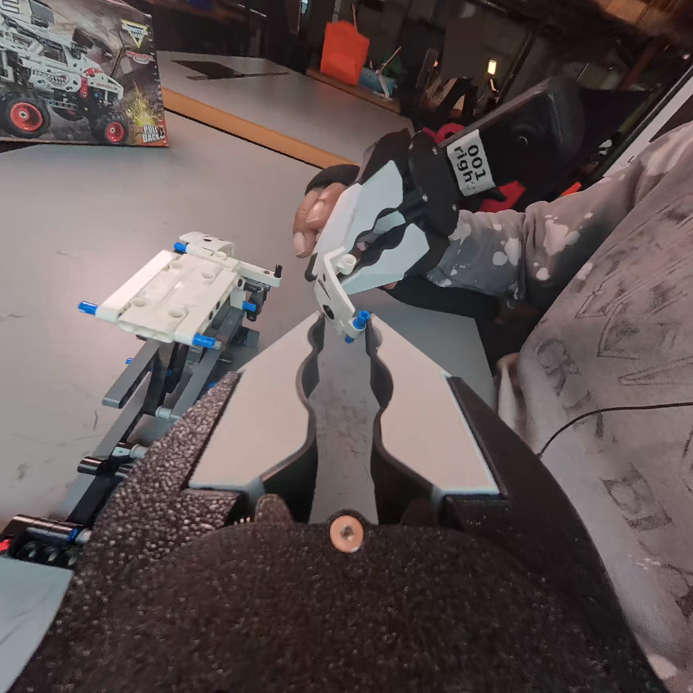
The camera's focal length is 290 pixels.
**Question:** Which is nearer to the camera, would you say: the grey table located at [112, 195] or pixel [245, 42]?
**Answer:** grey table located at [112, 195]

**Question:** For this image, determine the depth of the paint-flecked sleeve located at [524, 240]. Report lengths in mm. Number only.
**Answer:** 368

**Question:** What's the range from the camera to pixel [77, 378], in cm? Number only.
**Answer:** 18.6

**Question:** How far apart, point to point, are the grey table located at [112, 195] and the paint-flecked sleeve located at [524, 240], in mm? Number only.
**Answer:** 495

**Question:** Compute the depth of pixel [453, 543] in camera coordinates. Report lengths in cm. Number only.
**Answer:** 5.0

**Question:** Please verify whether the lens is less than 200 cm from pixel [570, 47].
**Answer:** Nope

